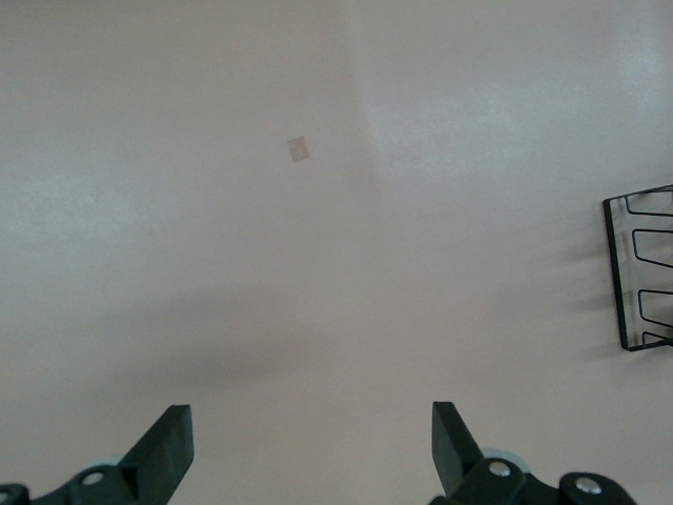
Prompt: Report the point-to-point distance between the surface at x=284, y=385 and the surface at x=645, y=21. Answer in m. Round it.
Response: 0.71m

Prompt: What's the length of the vector from the surface at x=475, y=155 to the surface at x=171, y=39, in m? Round it.
Response: 0.44m

Prompt: How far does the camera sit from the surface at x=536, y=46, in m? Round it.
Response: 0.55m

Prompt: What is the Euclidean distance between the surface at x=390, y=67 and the surface at x=536, y=46, in m? Round it.
Response: 0.20m

Prompt: Does the gap between the lens and the surface at x=284, y=385 exceed 0.4m? (Y/N)
Response: Y

Prompt: how far away is the surface at x=513, y=219 from the camera in this shot
Answer in m. Round it.
Response: 0.57m

